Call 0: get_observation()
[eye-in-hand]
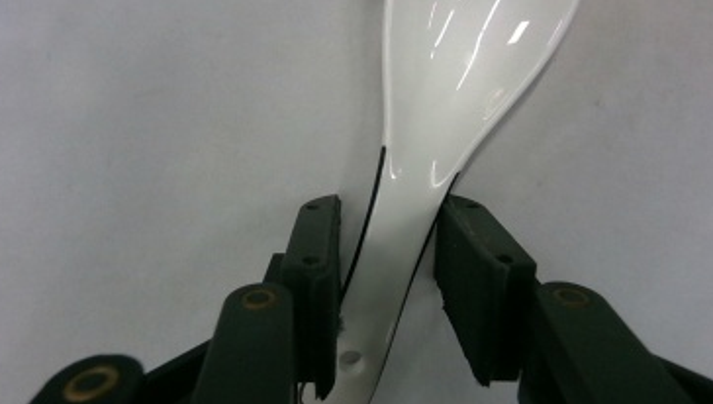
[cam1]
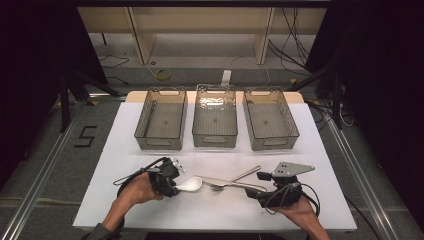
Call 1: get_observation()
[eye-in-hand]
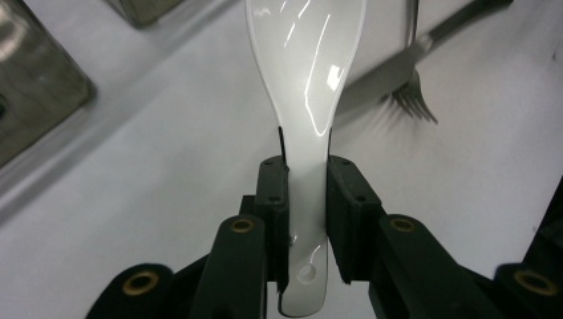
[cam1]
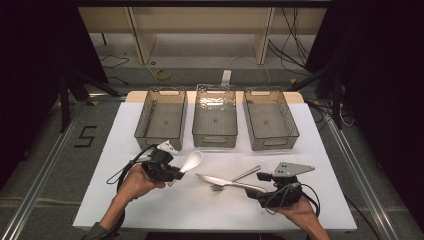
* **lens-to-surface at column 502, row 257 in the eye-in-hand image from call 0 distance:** 7.2 cm.
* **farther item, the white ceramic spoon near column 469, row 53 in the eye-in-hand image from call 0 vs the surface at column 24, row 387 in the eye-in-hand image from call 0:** The surface at column 24, row 387 in the eye-in-hand image from call 0.
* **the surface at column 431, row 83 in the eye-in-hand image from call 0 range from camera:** 8.8 cm.
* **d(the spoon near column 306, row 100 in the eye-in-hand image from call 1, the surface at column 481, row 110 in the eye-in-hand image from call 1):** 18.6 cm.
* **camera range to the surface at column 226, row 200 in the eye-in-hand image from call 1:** 16.4 cm.
